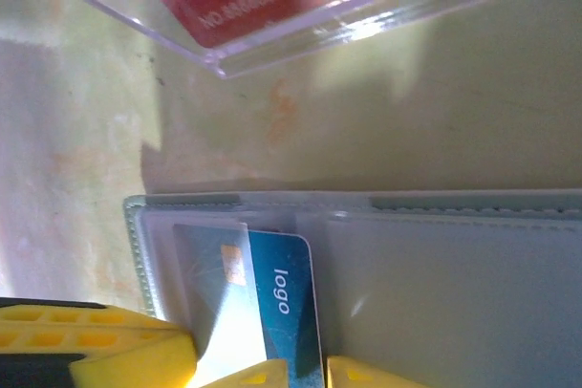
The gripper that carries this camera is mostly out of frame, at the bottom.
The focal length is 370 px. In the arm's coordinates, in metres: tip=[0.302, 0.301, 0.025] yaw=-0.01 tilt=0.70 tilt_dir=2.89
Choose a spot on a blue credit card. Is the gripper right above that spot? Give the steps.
Blue credit card: at (283, 297)
Where the gripper would land: (318, 366)
Error right in the image ≈ -0.011 m
Error up in the image ≈ 0.017 m
Image right, in the arm's axes = (cos(yaw), sin(yaw)) = (cos(-0.01), sin(-0.01)) = (1.000, -0.010)
Image up, in the arm's axes = (-sin(yaw), cos(yaw)) = (0.010, 1.000)
Move = error right · image right + error up · image up = -0.011 · (1.000, -0.010) + 0.017 · (0.010, 1.000) = (-0.011, 0.017) m
Goal = tip + move = (0.302, 0.301) + (-0.011, 0.017) = (0.291, 0.318) m
Distance to move = √((-0.011)² + 0.017²) = 0.02025 m
Lined up (within 0.02 m)? 0.02025 ≥ 0.02, so no
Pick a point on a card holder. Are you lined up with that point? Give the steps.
Card holder: at (450, 288)
Where the gripper would land: (318, 366)
Error right in the image ≈ 0.030 m
Error up in the image ≈ 0.028 m
Image right, in the arm's axes = (cos(yaw), sin(yaw)) = (cos(-0.01), sin(-0.01)) = (1.000, -0.010)
Image up, in the arm's axes = (-sin(yaw), cos(yaw)) = (0.010, 1.000)
Move = error right · image right + error up · image up = 0.030 · (1.000, -0.010) + 0.028 · (0.010, 1.000) = (0.030, 0.028) m
Goal = tip + move = (0.302, 0.301) + (0.030, 0.028) = (0.332, 0.329) m
Distance to move = √(0.030² + 0.028²) = 0.041 m
Lined up (within 0.02 m)? 0.041 ≥ 0.02, so no
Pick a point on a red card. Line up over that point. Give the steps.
Red card: at (250, 14)
Where the gripper would land: (318, 366)
Error right in the image ≈ -0.010 m
Error up in the image ≈ 0.083 m
Image right, in the arm's axes = (cos(yaw), sin(yaw)) = (cos(-0.01), sin(-0.01)) = (1.000, -0.010)
Image up, in the arm's axes = (-sin(yaw), cos(yaw)) = (0.010, 1.000)
Move = error right · image right + error up · image up = -0.010 · (1.000, -0.010) + 0.083 · (0.010, 1.000) = (-0.009, 0.083) m
Goal = tip + move = (0.302, 0.301) + (-0.009, 0.083) = (0.293, 0.384) m
Distance to move = √((-0.009)² + 0.083²) = 0.083 m
Already lined up (within 0.02 m)? 0.083 ≥ 0.02, so no
